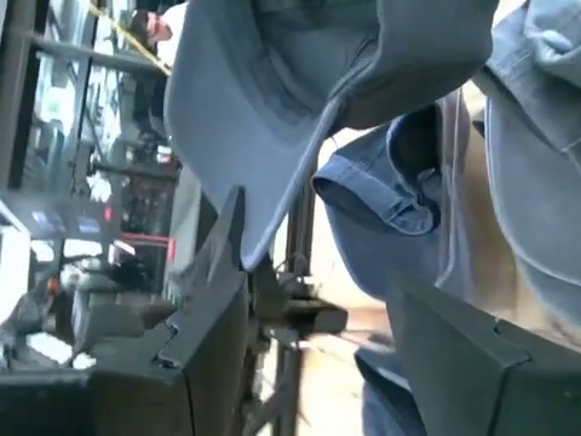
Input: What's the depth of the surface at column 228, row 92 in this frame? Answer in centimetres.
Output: 26.8 cm
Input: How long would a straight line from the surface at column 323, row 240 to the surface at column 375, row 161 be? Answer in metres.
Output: 0.279 m
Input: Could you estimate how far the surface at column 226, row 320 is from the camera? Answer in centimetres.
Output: 7.9 cm
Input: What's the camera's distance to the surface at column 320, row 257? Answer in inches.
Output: 25.8 in
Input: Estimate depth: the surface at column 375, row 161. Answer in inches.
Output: 15.4 in
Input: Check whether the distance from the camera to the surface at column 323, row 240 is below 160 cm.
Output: yes
